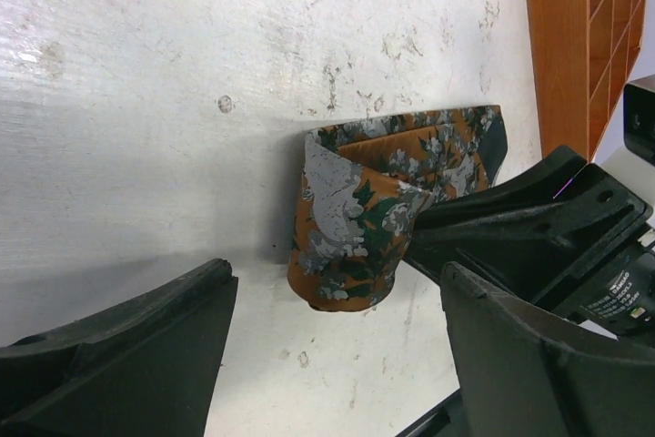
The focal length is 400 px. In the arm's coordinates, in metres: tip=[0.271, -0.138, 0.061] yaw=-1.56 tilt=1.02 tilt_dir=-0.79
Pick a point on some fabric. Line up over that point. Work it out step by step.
Fabric: pixel (395, 163)
Where the gripper would land: (253, 240)
Error right in the picture ≈ 0.096 m
Error up in the picture ≈ 0.030 m
Picture right, in the arm's axes = (cos(yaw), sin(yaw)) = (cos(-1.56), sin(-1.56)) = (0.011, -1.000)
Picture up, in the arm's axes = (-sin(yaw), cos(yaw)) = (1.000, 0.011)
Move = error right × picture right + error up × picture up = 0.096 × (0.011, -1.000) + 0.030 × (1.000, 0.011) = (0.031, -0.096) m
Goal = tip + move = (0.271, -0.138) + (0.031, -0.096) = (0.302, -0.234) m
Length of the move = √(0.031² + (-0.096)²) = 0.101 m
Lined up already (within 0.02 m)? 0.101 ≥ 0.02, so no
